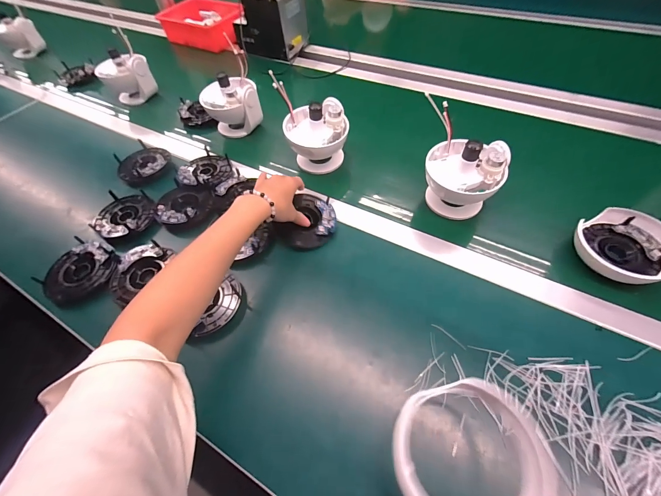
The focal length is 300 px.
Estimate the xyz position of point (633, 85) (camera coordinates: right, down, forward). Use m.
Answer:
(1.010, -0.543, 0.990)

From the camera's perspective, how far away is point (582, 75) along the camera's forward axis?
3.650 feet

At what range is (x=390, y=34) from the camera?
1.46 metres

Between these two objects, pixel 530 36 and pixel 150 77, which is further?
pixel 530 36

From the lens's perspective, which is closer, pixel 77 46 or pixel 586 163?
pixel 586 163

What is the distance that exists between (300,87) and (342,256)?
26.24 inches

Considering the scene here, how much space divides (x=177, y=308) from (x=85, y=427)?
0.361 ft

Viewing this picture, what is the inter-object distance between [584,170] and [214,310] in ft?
3.05

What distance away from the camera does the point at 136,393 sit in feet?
0.68

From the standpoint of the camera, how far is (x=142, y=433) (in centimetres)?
19.0

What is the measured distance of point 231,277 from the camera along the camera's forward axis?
435mm

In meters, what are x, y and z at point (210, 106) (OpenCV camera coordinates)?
(-0.253, -0.299, 0.628)

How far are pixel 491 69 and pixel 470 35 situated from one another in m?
0.18

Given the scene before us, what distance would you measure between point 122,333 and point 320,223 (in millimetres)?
298

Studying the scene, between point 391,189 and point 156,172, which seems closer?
point 156,172

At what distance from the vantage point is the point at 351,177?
39.48 inches

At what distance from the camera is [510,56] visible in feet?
4.16

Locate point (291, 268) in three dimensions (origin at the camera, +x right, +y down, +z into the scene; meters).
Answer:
(-0.060, 0.032, 0.462)

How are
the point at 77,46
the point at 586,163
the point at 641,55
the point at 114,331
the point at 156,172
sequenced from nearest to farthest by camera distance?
the point at 114,331 < the point at 156,172 < the point at 586,163 < the point at 641,55 < the point at 77,46

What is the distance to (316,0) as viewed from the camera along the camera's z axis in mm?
1374

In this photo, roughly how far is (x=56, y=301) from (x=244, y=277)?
270 mm

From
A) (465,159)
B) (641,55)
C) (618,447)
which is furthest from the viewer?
(641,55)

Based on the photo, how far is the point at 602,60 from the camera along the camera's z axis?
3.447 ft
